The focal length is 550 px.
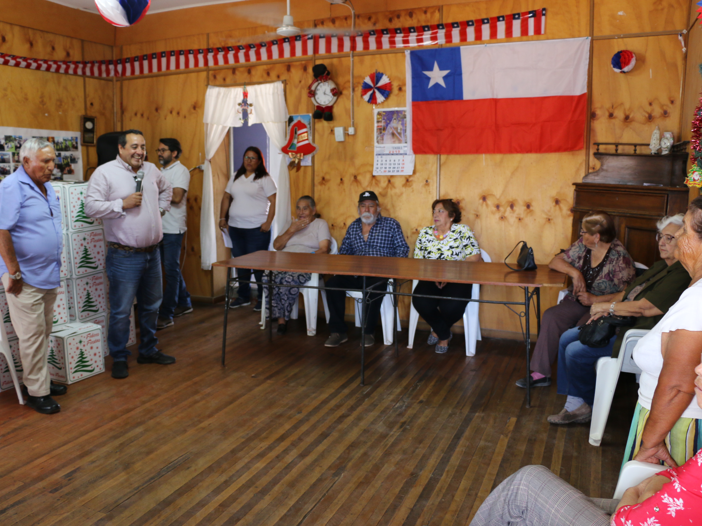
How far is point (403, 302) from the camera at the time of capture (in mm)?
5033

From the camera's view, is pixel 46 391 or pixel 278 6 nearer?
pixel 46 391

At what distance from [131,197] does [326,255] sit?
1.51 m

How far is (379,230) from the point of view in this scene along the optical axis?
15.3 feet

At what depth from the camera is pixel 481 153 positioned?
4630 mm

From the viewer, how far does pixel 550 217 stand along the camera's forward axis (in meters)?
4.49

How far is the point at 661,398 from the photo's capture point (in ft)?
5.64

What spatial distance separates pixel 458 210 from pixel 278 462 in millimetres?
2633

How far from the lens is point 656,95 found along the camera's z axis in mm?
4087

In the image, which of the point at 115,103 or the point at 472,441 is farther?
the point at 115,103

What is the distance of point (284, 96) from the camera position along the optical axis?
17.2 feet

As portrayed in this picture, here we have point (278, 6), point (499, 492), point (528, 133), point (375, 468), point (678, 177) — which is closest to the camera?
point (499, 492)

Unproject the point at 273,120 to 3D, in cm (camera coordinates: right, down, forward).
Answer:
(-74, -135, 524)

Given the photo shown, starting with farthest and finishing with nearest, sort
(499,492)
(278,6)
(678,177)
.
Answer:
(278,6) > (678,177) > (499,492)

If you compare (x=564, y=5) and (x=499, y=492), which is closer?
(x=499, y=492)

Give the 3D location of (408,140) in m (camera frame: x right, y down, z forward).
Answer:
(0.50, -1.07, 4.87)

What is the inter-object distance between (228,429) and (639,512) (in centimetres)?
218

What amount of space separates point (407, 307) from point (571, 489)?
3.52 metres

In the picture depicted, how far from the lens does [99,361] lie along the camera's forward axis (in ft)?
12.5

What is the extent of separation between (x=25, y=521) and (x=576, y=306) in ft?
10.3

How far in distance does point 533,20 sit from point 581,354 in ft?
8.84

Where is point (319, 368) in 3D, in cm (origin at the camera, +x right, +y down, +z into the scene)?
(-23, 76, 398)

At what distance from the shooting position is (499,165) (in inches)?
181
